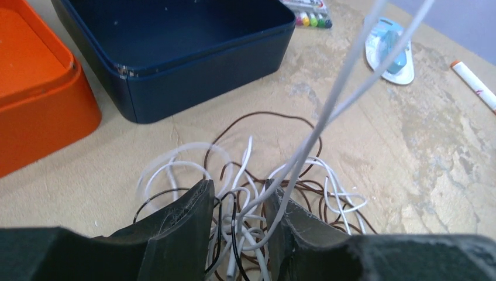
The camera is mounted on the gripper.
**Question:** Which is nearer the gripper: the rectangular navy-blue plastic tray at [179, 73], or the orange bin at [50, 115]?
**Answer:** the rectangular navy-blue plastic tray

